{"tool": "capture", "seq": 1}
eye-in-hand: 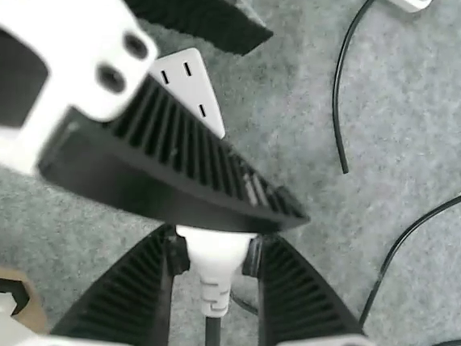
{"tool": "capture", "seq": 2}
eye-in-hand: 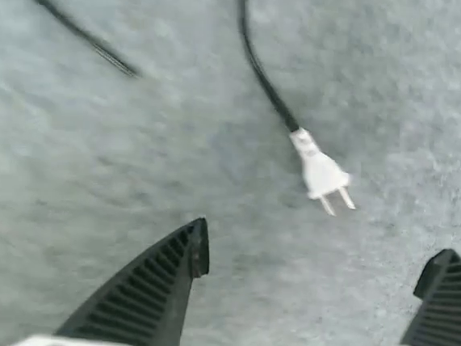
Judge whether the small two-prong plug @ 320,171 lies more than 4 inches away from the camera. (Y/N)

Y

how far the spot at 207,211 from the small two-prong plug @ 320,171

around 3 inches

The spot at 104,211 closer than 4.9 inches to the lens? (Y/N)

N

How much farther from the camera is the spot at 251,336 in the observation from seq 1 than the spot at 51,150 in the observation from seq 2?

3 inches

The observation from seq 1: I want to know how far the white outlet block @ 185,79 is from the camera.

around 7 inches

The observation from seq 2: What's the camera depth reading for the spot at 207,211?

around 8 inches

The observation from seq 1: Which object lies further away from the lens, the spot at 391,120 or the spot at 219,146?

the spot at 391,120

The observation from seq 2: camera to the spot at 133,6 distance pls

around 7 inches

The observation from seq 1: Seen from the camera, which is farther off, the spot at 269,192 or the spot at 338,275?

the spot at 338,275

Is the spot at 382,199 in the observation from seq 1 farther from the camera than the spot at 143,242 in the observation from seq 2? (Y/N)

Y

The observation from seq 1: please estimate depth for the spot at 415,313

around 11 inches

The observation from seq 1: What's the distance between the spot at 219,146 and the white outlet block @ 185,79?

around 4 inches

